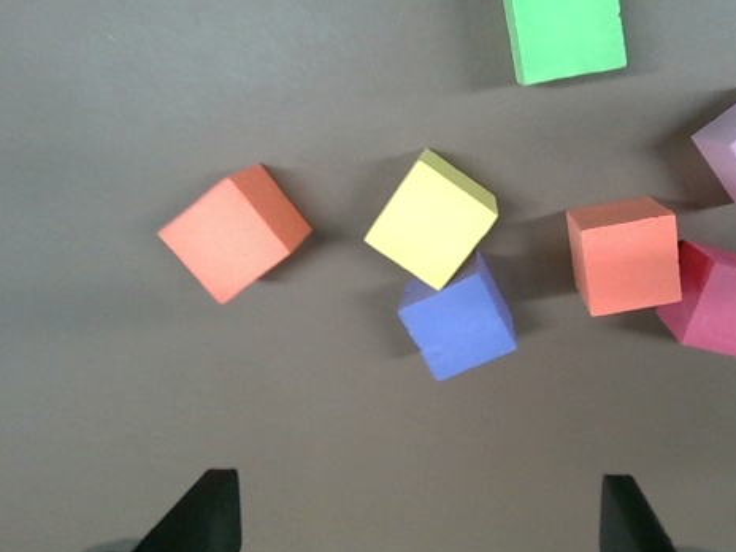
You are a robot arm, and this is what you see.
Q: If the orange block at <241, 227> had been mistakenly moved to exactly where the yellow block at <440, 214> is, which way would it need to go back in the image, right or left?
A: left
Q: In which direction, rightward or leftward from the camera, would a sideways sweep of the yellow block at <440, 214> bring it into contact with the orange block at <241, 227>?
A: leftward
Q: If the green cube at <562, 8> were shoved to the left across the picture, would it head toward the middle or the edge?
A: the middle
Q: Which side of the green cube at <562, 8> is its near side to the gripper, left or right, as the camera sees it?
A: left
